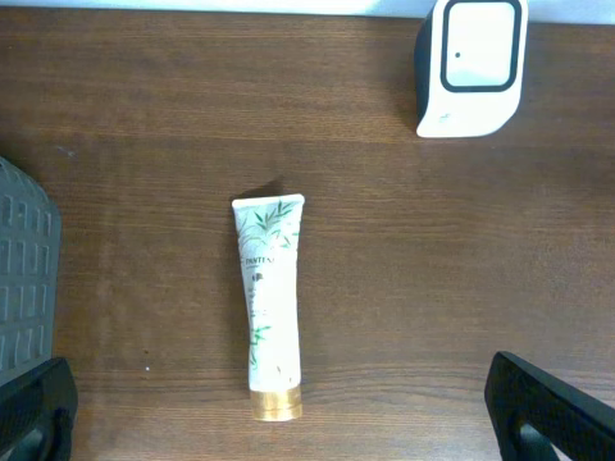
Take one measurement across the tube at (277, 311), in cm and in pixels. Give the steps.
Actual size: about 21.1 cm
Edges: (267, 197), (288, 419)
Size in pixels = sqrt((288 - 267)^2 + (419 - 197)^2) = 223 px
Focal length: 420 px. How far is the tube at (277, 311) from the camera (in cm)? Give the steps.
Depth = focal length * actual size / size in pixels = 420 * 21.1 / 223 = 39.7 cm
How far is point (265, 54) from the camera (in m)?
0.464
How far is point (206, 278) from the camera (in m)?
0.432
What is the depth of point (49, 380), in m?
0.085
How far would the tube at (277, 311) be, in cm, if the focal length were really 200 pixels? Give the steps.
Depth = focal length * actual size / size in pixels = 200 * 21.1 / 223 = 18.9 cm
